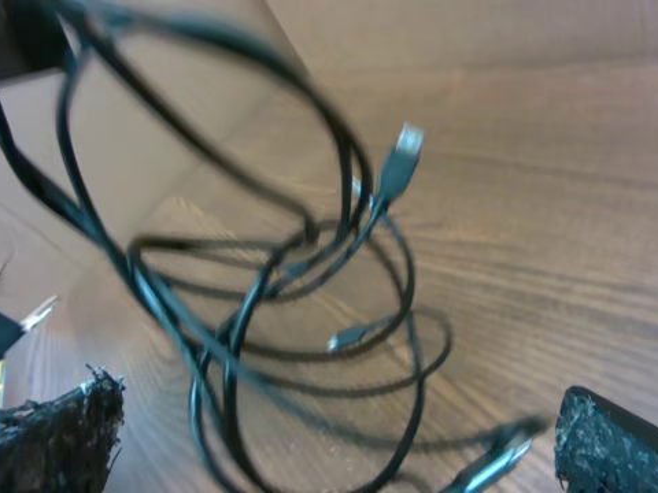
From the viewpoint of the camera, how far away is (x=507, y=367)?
0.303m

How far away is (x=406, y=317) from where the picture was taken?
0.380 metres

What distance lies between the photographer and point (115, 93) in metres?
0.835

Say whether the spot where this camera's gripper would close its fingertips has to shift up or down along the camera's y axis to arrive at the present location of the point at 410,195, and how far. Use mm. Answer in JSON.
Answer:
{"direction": "up", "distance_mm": 91}

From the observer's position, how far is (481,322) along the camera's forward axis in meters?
0.336

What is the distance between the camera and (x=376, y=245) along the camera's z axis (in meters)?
0.462

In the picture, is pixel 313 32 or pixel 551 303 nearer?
pixel 551 303

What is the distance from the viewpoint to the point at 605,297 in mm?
296

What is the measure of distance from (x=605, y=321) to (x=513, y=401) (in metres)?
0.081

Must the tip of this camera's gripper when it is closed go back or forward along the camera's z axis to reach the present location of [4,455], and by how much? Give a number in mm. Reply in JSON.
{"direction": "back", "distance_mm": 30}

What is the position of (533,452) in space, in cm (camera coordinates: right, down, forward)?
(12.2, 12.3, 26.0)

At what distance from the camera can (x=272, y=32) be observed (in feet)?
3.113

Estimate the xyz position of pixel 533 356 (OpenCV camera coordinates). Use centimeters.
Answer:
(13.9, 7.5, 29.7)

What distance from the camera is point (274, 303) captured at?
491 millimetres

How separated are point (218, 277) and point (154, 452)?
0.745ft

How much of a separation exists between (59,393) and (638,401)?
0.675 m

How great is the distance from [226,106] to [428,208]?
653 mm

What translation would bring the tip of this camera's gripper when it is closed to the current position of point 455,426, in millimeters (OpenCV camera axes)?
(82, 87, 200)

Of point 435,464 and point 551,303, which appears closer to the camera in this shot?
point 435,464

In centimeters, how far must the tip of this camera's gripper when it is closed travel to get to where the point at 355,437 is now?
26.0

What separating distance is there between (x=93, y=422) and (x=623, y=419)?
9.6cm

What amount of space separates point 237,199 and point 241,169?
101 mm

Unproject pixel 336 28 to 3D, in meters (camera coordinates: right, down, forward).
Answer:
(0.014, -0.382, 0.772)

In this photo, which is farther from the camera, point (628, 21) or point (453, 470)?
point (628, 21)

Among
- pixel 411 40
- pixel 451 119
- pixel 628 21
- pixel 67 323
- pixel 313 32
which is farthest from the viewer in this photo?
pixel 313 32

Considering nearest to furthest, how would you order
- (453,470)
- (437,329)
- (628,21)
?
1. (453,470)
2. (437,329)
3. (628,21)

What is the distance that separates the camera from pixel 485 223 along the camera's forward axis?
1.311ft
